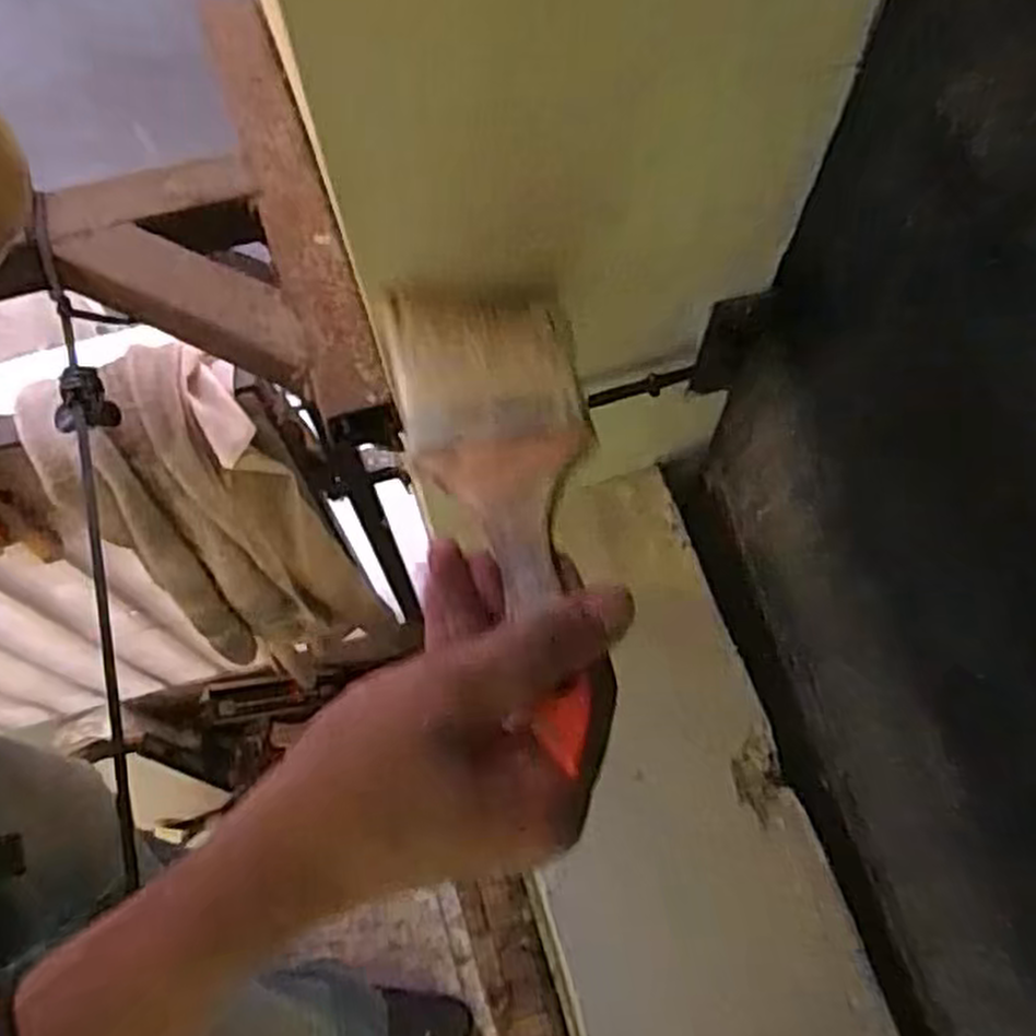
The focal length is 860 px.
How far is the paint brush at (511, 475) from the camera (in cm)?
31.8
